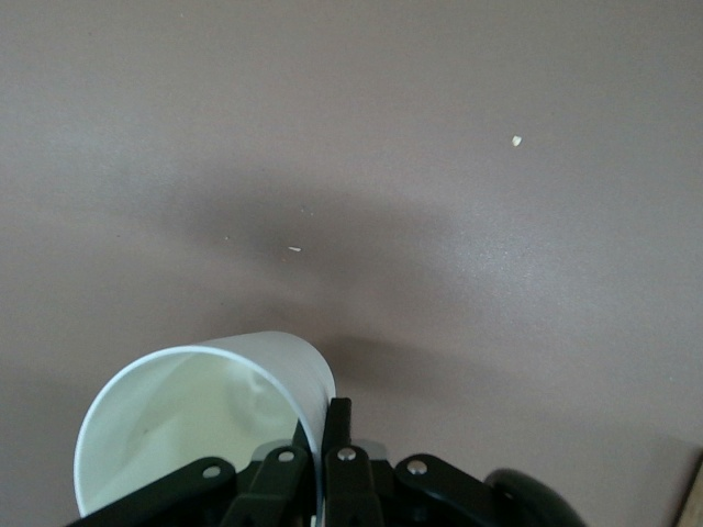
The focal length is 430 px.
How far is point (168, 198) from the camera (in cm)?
23.7
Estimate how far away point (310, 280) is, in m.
0.230
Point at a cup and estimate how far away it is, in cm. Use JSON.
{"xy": [221, 397], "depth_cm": 20.4}
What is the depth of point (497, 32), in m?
0.213
